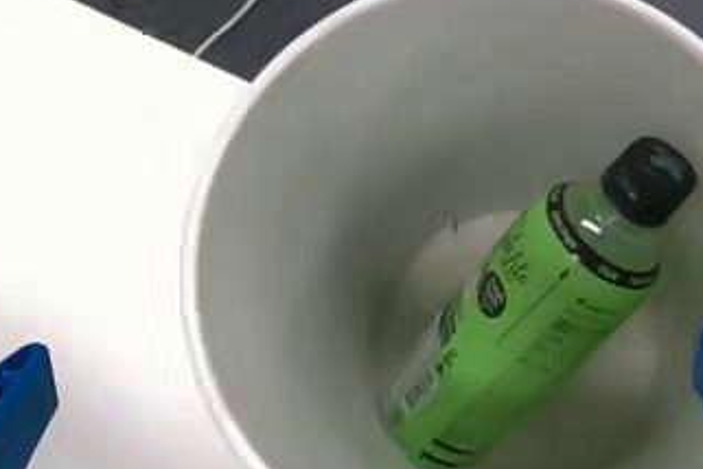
In the real world, how wide is the plastic bottle? Tell me briefly. About 6.0 centimeters across.
distance camera the large gray paper cup
Tell me briefly. About 34.8 centimeters.
So how far away from us is the plastic bottle in this picture? Tell me briefly. Maybe 36.2 centimeters.
